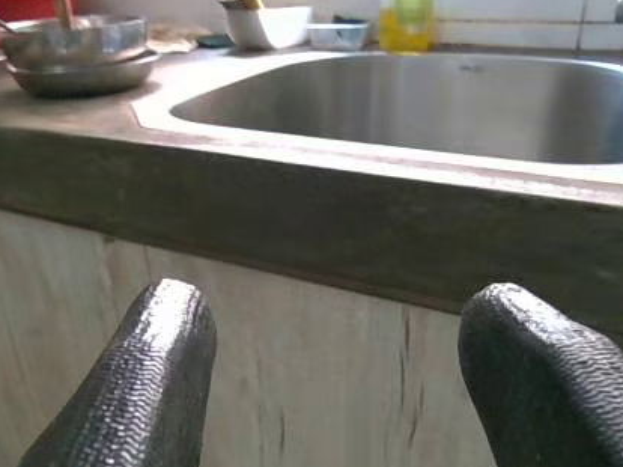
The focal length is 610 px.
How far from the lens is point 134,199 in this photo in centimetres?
46.6

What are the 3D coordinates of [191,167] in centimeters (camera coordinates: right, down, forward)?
(-8.4, -4.6, 42.7)

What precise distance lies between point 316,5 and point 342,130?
8.76 inches

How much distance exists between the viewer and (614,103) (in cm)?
70.0

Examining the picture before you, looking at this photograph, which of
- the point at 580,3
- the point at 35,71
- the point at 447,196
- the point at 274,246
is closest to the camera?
the point at 447,196

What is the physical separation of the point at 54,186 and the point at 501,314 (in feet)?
1.574

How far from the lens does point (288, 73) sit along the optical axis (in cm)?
78.3

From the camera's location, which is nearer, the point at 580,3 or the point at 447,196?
the point at 447,196

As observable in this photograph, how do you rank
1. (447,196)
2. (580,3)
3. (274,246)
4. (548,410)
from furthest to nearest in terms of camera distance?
1. (580,3)
2. (274,246)
3. (447,196)
4. (548,410)

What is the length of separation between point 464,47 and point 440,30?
0.045 meters

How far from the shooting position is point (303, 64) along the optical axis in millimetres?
802

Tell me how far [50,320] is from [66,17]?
1.075ft

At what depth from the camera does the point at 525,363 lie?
82 mm

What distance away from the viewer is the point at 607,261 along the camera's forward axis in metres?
0.324

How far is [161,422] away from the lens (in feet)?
0.215

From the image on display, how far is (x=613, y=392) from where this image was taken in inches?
2.74

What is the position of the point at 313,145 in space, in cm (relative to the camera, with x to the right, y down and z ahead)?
(0.1, -6.1, 42.8)

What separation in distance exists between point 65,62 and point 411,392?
0.447 m

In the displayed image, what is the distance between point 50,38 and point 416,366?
1.485 feet

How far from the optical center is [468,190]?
342mm

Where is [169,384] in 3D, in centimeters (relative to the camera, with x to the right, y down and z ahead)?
(-1.7, 1.8, 7.1)

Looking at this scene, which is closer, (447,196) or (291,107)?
(447,196)

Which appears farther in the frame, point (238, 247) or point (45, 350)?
point (45, 350)
